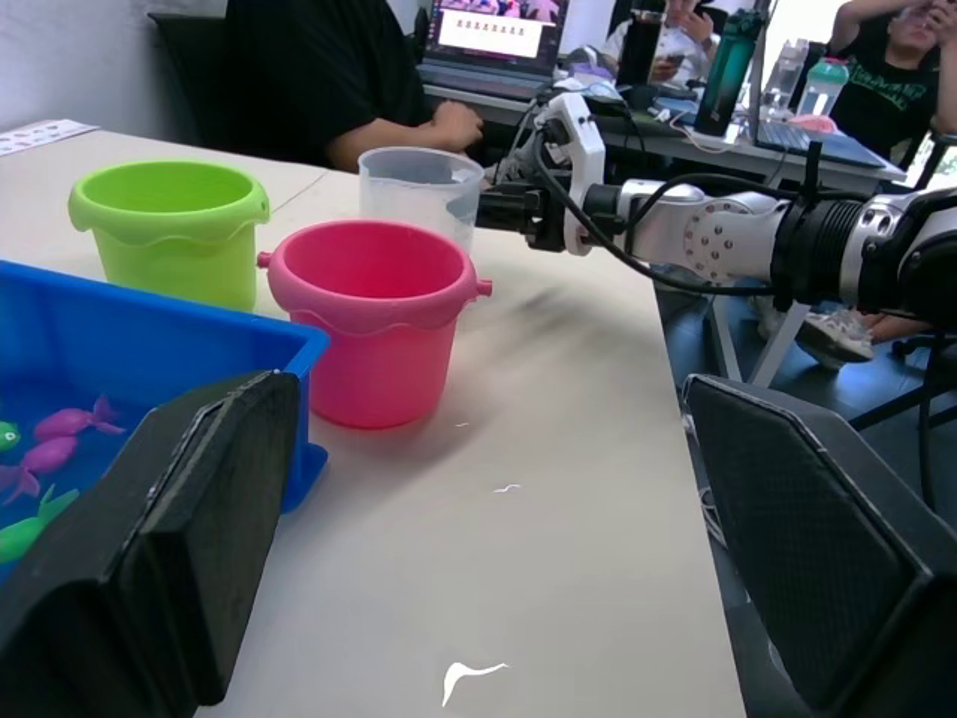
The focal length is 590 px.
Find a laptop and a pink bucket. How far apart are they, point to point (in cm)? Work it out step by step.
Laptop: at (494, 48), depth ≈ 132.6 cm
Pink bucket: at (383, 355), depth ≈ 27.9 cm
Offset across the image ≈ 70.6 cm
Depth offset = 132.6 - 27.9 = 104.7 cm
Distance = sqrt(offset across the image^2 + depth offset^2) = sqrt(70.6^2 + 104.7^2) = 126.3 cm
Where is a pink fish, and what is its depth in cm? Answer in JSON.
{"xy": [68, 422], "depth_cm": 27.1}
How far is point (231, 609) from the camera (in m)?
0.069
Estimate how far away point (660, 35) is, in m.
1.222
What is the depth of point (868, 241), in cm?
31.0
